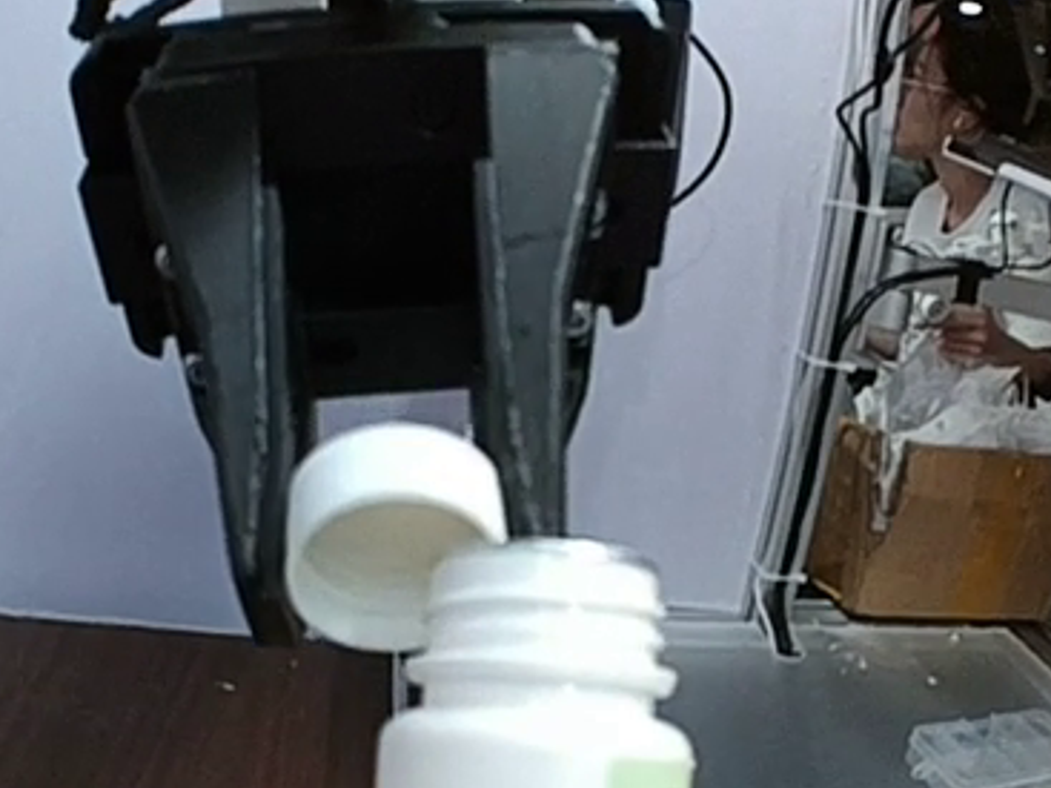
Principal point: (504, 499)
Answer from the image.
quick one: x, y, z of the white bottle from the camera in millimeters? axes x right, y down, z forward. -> [2, 23, 77]
